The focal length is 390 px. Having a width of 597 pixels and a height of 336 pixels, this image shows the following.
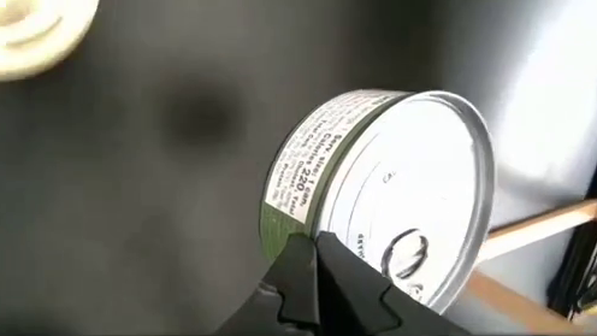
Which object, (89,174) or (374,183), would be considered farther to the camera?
(89,174)

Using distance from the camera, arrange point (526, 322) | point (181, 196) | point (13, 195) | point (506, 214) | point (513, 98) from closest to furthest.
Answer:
point (13, 195) → point (181, 196) → point (526, 322) → point (513, 98) → point (506, 214)

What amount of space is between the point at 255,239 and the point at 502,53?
252 mm

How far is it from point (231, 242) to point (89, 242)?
0.087m

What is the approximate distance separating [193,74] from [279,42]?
0.185 feet

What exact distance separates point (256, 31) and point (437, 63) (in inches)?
5.81

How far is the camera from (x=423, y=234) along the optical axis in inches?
5.28

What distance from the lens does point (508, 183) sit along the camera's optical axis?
0.386m

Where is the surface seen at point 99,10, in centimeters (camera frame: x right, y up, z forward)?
(-9.8, 7.8, 18.9)

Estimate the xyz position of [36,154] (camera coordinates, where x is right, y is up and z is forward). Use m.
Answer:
(-0.134, 0.007, 0.191)

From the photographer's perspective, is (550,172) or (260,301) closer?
(260,301)

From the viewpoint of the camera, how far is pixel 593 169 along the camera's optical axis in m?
0.454

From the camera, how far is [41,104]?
186 mm

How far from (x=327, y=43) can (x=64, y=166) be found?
0.171m

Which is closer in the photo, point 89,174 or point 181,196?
point 89,174

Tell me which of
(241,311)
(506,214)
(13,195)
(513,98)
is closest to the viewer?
(241,311)

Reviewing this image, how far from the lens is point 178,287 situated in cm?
24.8

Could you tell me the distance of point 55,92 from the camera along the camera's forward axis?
0.188 metres

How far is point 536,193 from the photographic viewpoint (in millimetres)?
413

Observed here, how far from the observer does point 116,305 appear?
0.757 feet

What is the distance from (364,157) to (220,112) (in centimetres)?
14.0

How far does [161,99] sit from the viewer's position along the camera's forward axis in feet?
0.701

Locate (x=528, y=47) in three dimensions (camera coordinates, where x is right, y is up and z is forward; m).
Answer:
(0.195, 0.102, 0.348)
